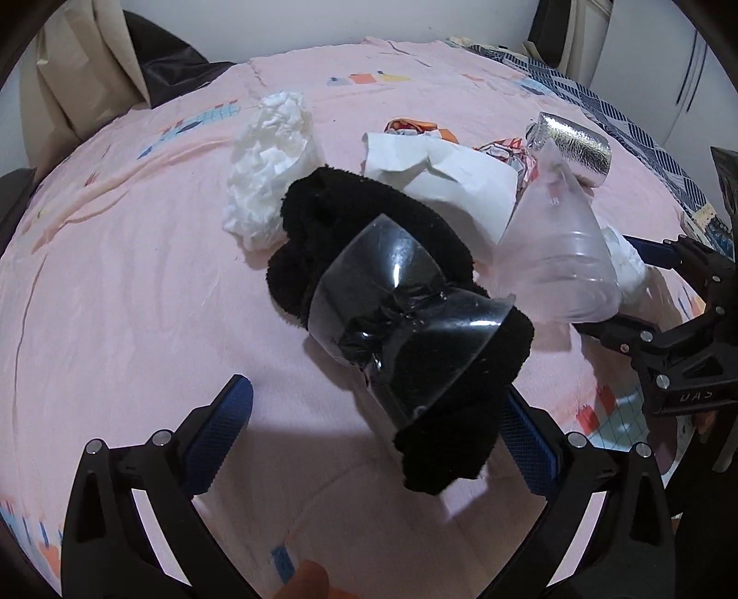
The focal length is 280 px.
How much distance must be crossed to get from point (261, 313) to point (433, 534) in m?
0.122

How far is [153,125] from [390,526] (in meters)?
0.542

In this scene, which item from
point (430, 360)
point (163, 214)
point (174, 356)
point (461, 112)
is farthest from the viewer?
point (461, 112)

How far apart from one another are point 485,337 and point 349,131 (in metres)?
0.215

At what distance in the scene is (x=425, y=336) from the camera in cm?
6.9

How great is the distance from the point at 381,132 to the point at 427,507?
255 mm

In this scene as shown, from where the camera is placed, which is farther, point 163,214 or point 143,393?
point 163,214

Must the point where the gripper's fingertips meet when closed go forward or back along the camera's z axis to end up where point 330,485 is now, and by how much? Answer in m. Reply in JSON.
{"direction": "back", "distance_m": 0.041}

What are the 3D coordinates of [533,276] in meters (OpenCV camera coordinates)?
(0.063, -0.009, 0.094)

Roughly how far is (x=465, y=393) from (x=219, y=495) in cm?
10.4

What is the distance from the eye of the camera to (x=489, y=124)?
237 millimetres

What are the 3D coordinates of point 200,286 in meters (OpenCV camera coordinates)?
(-0.090, -0.007, 0.135)

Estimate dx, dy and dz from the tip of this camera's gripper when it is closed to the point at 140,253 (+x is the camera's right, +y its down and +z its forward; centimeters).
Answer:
(-15.8, -6.7, 1.9)

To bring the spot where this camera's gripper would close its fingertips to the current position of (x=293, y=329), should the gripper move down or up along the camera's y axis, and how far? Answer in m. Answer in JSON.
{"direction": "up", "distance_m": 0.021}

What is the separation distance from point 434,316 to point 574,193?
3.22 inches

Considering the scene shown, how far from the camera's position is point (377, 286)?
74 mm

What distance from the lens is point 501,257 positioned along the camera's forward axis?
116mm

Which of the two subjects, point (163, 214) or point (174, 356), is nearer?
point (174, 356)

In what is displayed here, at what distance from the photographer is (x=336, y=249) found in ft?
0.258

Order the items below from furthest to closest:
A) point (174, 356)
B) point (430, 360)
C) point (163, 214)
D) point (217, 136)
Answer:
point (217, 136) → point (163, 214) → point (174, 356) → point (430, 360)

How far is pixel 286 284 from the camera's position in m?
0.113

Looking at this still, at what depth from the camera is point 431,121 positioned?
0.228m

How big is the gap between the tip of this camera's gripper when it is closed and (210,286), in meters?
0.093

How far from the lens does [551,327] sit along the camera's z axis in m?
0.123

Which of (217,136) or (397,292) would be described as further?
(217,136)

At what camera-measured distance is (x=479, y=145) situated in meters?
0.210

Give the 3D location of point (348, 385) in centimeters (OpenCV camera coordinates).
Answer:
(-0.8, 3.5, 11.0)
